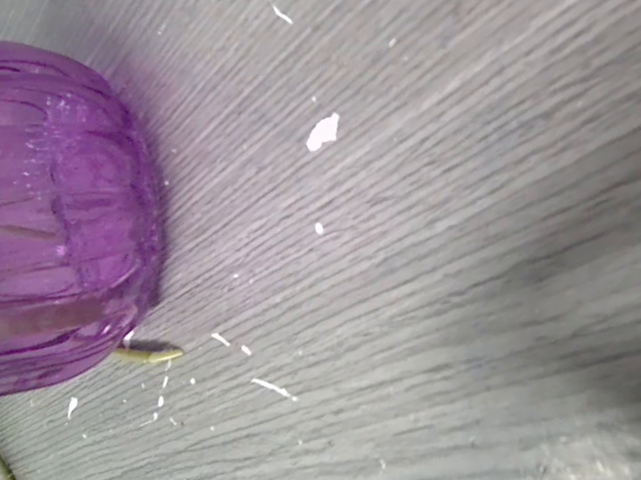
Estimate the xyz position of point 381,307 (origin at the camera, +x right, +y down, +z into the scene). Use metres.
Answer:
(0.015, 0.015, 0.139)

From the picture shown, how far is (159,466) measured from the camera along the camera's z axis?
0.246m

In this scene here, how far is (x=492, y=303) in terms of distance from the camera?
11.4 centimetres

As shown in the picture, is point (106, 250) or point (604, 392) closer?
point (604, 392)

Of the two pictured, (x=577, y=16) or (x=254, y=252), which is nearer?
(x=577, y=16)

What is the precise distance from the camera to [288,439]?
177 millimetres

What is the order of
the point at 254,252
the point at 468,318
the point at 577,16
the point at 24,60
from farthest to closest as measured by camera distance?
the point at 24,60 > the point at 254,252 > the point at 468,318 > the point at 577,16

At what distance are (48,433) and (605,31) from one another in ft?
1.059

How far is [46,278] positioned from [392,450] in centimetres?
11.0

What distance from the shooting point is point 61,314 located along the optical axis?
19.6cm

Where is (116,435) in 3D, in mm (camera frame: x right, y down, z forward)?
(-76, 72, 272)

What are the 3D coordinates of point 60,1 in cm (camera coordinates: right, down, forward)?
(-9.3, -8.5, 24.7)

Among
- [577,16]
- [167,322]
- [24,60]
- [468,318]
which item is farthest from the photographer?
[167,322]

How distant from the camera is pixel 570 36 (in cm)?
9.1

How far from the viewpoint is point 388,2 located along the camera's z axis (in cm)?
12.2

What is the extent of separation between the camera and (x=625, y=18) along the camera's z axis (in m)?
0.083

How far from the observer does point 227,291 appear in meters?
0.190

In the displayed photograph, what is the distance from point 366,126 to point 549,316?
2.24 inches

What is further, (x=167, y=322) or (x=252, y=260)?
(x=167, y=322)

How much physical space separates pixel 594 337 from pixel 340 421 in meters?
0.078

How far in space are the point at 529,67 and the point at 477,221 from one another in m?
0.030

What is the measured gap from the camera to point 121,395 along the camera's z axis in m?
0.262

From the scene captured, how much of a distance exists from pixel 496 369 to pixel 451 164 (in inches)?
1.57
